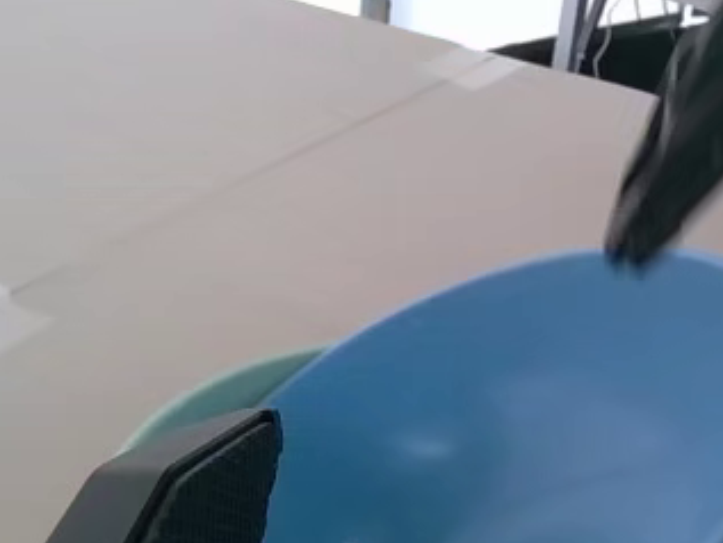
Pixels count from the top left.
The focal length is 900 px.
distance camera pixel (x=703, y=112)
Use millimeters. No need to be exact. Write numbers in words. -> One hundred forty-six millimetres
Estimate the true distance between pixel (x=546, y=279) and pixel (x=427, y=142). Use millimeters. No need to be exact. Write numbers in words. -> Three hundred sixty-nine millimetres
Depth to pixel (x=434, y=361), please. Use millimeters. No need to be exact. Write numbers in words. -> Two hundred thirty-three millimetres
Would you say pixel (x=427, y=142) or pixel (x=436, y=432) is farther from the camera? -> Pixel (x=427, y=142)
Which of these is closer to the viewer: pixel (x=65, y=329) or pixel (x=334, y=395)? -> Pixel (x=334, y=395)
